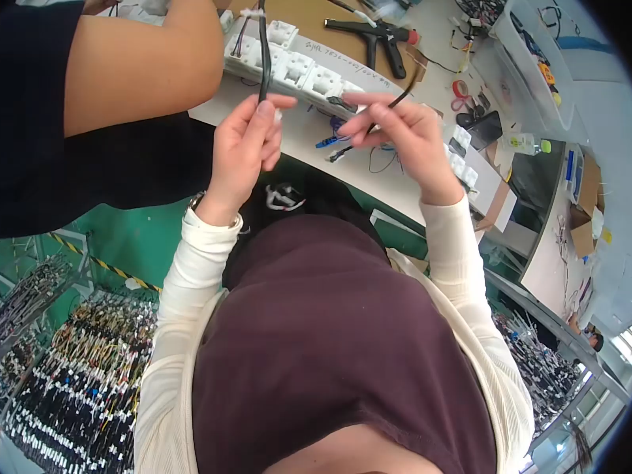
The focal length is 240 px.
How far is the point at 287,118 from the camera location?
42.4 centimetres

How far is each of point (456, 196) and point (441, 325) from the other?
0.138 metres

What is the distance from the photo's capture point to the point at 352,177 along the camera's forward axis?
489 mm

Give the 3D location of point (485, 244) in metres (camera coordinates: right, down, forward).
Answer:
(1.651, 0.064, 1.935)

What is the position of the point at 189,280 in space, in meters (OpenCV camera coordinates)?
(-0.160, 0.055, 0.275)

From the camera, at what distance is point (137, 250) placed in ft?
4.308

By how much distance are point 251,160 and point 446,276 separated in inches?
12.22

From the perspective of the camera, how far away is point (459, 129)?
0.362 meters

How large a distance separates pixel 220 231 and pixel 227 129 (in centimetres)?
11.3

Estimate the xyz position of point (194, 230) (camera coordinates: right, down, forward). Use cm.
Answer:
(-13.4, -0.8, 24.4)

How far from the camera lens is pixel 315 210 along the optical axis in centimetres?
57.0

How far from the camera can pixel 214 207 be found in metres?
0.233

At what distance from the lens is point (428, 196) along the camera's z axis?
0.260 meters

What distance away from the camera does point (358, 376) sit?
6.65 inches

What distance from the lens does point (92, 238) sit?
4.082ft
